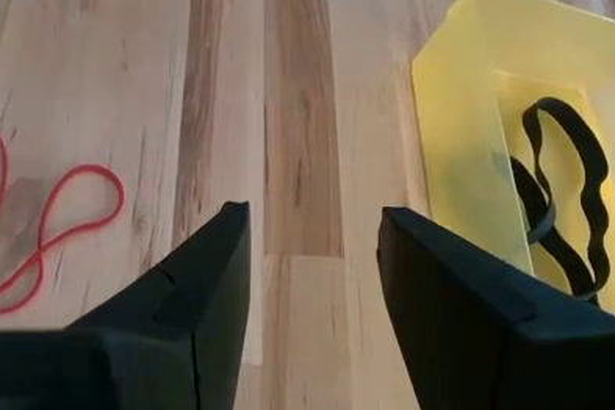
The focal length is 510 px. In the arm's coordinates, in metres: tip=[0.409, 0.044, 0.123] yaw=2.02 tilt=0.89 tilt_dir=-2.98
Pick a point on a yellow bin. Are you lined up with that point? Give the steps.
Yellow bin: pixel (518, 47)
Going straight down, the gripper lands at: (199, 307)
Error right in the image ~ 0.193 m
Error up in the image ~ 0.169 m
Image right, in the arm's axes = (cos(yaw), sin(yaw)) = (cos(2.02), sin(2.02)) = (-0.434, 0.901)
Image up, in the arm's axes = (-sin(yaw), cos(yaw)) = (-0.901, -0.434)
Move = error right * image right + error up * image up = 0.193 * (-0.434, 0.901) + 0.169 * (-0.901, -0.434) = (-0.236, 0.101) m
Goal = tip + move = (0.409, 0.044) + (-0.236, 0.101) = (0.173, 0.145) m
Distance to move = sqrt((-0.236)**2 + 0.101**2) = 0.257 m
Lined up (within 0.02 m)? 0.257 >= 0.02, so no
